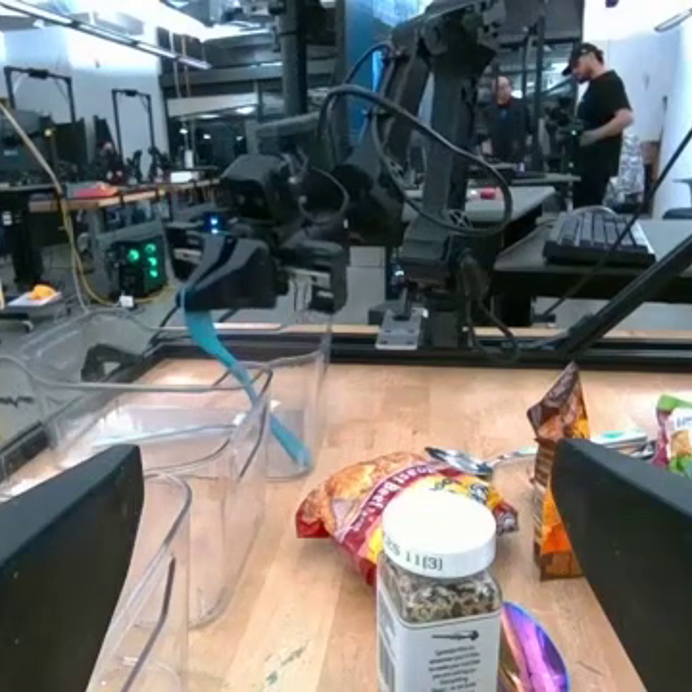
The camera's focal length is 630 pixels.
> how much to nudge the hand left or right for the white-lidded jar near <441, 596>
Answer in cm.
Right by 4.9 cm
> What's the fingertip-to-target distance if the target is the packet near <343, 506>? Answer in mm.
310 mm
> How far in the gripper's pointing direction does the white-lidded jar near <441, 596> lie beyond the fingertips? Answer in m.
0.097 m
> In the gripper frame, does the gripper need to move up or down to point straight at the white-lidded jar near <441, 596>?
Down
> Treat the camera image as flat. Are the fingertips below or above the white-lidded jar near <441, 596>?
Above
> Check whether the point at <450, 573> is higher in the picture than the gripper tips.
No
